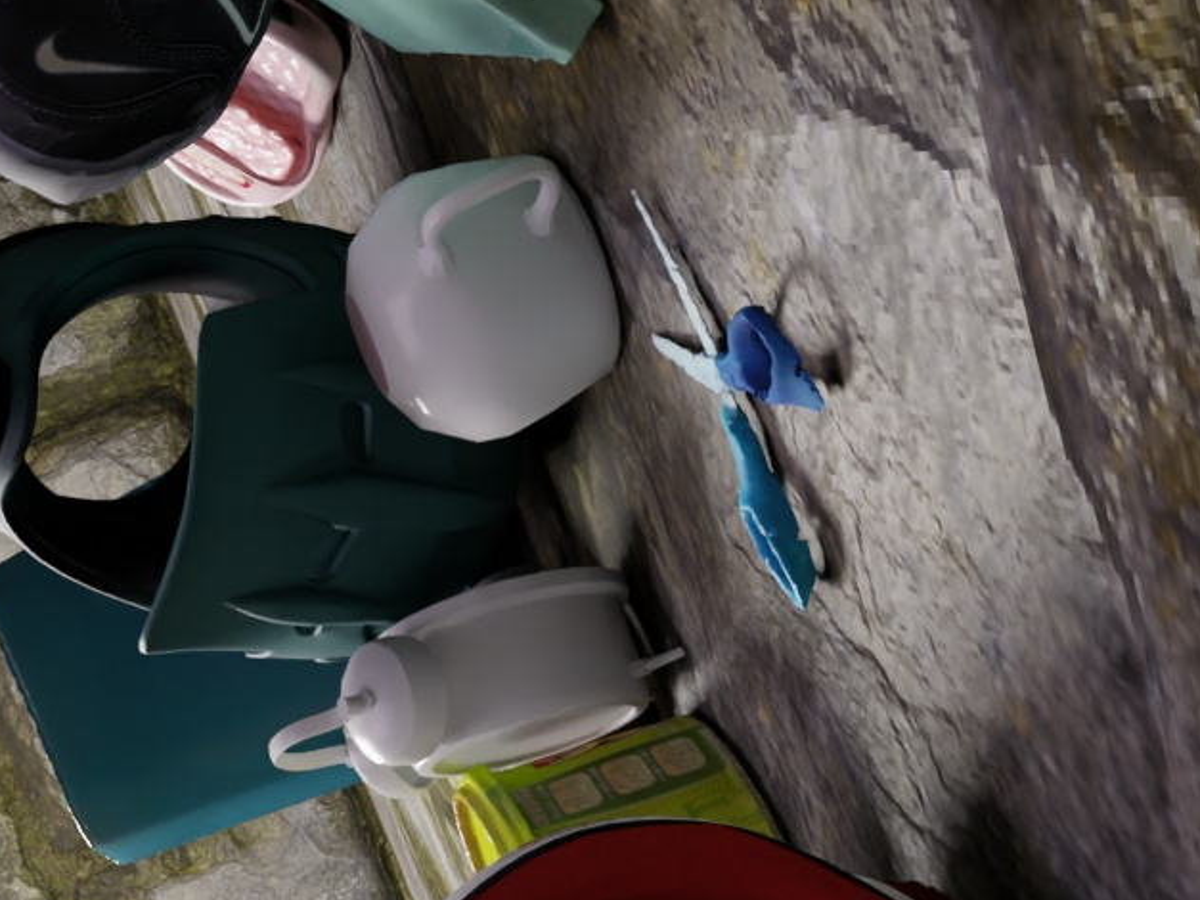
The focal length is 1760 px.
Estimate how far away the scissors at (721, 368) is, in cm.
47.7
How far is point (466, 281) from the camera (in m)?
0.53
